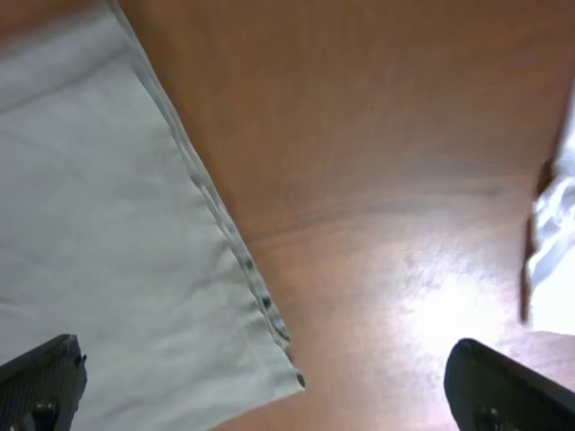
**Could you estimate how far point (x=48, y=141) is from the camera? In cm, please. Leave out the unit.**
24.2

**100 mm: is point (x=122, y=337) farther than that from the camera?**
yes

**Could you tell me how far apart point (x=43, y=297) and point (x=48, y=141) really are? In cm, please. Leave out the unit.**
11.4

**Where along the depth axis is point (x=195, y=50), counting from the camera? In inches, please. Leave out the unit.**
9.2

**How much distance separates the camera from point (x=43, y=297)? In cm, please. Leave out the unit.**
27.2

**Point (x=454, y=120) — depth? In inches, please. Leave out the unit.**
10.1

